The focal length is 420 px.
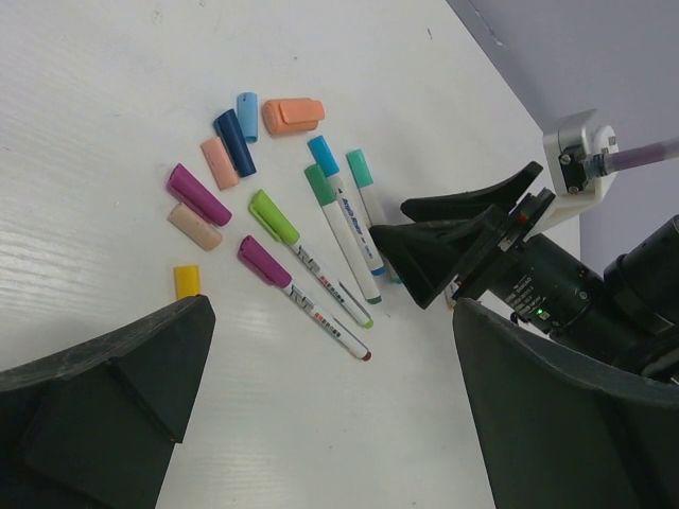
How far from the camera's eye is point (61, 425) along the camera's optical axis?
7.3cm

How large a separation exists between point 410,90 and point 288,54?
0.530ft

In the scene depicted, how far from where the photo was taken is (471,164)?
0.507 metres

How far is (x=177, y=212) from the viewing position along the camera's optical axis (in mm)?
226

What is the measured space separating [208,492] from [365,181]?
24.5 cm

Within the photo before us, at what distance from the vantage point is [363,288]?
33.9 centimetres

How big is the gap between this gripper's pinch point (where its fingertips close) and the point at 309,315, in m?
0.151

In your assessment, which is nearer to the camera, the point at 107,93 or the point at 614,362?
the point at 107,93

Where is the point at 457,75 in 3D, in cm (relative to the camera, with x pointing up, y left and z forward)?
(22.4, -14.0, 50.6)

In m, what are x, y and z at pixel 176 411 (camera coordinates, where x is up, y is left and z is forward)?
(-0.045, 0.049, 0.121)

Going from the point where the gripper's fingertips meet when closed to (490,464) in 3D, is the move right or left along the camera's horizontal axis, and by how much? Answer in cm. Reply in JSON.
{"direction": "right", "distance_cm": 4.5}

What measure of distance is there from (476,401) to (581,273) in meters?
0.200

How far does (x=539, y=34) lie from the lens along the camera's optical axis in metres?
0.583

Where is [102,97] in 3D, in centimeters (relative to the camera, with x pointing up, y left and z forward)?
(8.3, 12.4, 21.0)

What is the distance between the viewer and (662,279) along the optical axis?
23.8 cm

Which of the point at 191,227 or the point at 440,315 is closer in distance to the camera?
the point at 191,227

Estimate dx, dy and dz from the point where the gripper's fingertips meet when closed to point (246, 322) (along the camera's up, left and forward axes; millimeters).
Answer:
(-24, 56, 110)

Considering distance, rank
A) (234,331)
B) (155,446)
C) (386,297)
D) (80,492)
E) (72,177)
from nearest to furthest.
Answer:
(80,492) < (155,446) < (72,177) < (234,331) < (386,297)

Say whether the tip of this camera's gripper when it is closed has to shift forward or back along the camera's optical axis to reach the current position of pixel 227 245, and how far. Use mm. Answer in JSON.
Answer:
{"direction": "forward", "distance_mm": 106}

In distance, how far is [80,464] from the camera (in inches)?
3.08

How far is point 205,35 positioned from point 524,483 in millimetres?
282

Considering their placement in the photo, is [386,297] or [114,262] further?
[386,297]

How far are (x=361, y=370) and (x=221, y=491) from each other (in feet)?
0.440

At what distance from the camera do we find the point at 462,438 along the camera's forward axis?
43.3 centimetres

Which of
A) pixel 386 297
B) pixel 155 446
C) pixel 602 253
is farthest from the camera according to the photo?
pixel 602 253

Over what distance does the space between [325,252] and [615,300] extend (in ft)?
0.648

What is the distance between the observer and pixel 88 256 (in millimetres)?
199
